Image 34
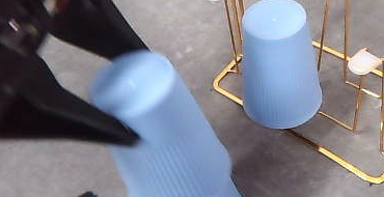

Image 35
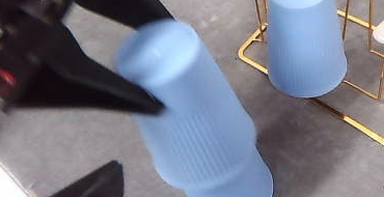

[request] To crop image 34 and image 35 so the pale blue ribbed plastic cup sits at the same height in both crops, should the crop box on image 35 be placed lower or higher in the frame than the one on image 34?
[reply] higher
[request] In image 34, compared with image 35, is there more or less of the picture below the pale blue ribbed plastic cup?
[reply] less
